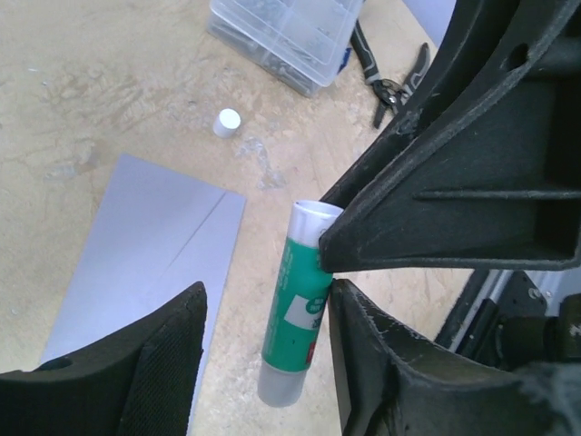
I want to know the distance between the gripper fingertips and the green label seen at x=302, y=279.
2.3 centimeters
